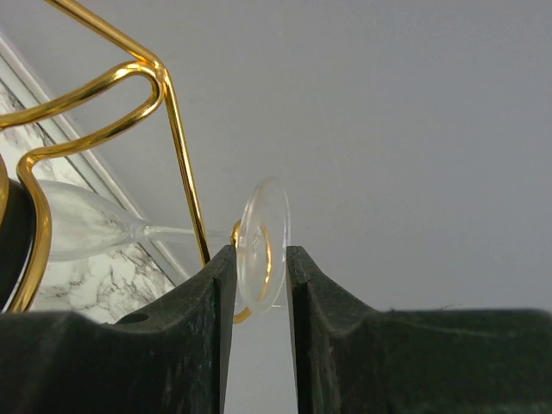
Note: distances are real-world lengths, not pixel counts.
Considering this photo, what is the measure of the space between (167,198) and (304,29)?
0.287 meters

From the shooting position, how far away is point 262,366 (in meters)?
0.530

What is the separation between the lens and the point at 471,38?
249 mm

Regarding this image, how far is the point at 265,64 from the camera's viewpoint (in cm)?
30.1

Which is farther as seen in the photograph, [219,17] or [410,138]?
[410,138]

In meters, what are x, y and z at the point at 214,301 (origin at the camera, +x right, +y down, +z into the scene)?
(-0.017, 0.025, 0.090)

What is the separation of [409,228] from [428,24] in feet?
0.713

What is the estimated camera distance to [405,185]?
352 mm

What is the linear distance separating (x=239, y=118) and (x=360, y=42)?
0.449 feet

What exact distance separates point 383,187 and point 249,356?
359 millimetres

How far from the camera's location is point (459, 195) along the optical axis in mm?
344

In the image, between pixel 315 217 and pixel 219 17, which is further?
pixel 315 217

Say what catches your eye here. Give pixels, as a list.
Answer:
- gold wire [185, 172]
- wine glass [263, 246]

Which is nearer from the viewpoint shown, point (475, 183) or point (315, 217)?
point (475, 183)

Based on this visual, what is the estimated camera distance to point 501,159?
0.306 metres

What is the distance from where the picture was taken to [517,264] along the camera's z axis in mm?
384

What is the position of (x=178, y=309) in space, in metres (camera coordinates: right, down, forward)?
(-0.023, 0.024, 0.079)

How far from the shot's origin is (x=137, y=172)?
44.0 cm
